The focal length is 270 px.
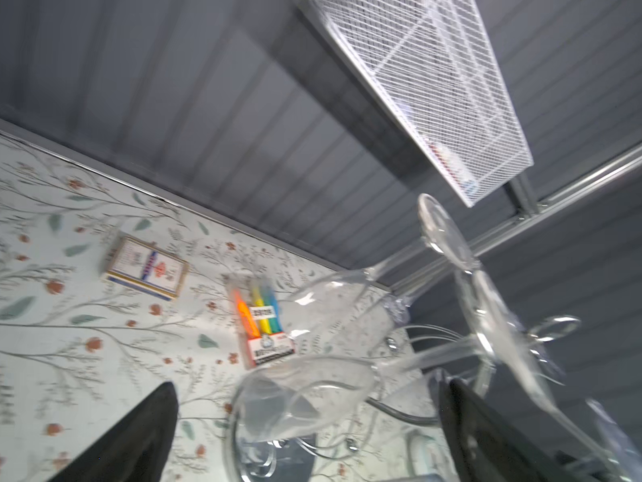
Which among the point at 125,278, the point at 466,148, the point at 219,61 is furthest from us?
the point at 466,148

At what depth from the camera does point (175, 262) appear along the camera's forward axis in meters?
0.39

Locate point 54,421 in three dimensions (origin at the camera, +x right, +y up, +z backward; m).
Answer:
(-0.246, -0.155, -0.237)

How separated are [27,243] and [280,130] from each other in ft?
1.16

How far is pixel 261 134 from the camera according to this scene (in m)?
0.45

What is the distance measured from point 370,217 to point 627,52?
498 mm

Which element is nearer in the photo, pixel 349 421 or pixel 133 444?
pixel 133 444

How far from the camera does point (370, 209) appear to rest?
649 mm

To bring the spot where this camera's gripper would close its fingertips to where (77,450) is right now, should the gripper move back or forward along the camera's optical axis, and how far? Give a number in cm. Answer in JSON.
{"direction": "forward", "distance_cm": 14.5}

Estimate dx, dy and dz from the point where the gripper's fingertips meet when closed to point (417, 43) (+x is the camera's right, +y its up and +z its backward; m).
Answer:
(0.101, 0.236, -0.181)

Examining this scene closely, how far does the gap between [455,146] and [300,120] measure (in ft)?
0.79

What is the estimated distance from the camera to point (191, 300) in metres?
0.40

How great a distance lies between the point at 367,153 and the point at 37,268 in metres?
0.50

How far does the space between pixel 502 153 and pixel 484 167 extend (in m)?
0.03

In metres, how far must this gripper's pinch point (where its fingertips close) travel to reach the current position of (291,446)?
0.35

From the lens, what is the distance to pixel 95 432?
0.25m

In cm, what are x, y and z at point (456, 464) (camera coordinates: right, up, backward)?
(4.2, -6.5, -8.5)

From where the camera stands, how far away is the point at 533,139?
57.9cm

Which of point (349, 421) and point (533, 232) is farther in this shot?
point (533, 232)

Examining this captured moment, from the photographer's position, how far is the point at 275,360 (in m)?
0.44

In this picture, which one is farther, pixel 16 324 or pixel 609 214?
pixel 609 214

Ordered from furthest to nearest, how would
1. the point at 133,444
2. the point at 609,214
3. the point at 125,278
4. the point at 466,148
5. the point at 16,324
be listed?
the point at 609,214
the point at 466,148
the point at 125,278
the point at 16,324
the point at 133,444

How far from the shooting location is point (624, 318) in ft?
1.99

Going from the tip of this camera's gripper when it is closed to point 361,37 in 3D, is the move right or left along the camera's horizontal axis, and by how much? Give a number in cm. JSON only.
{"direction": "right", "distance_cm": 4.3}

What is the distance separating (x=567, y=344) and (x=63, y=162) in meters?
1.03

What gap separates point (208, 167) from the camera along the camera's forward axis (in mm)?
475

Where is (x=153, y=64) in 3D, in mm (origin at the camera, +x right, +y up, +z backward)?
(-220, 216, -345)
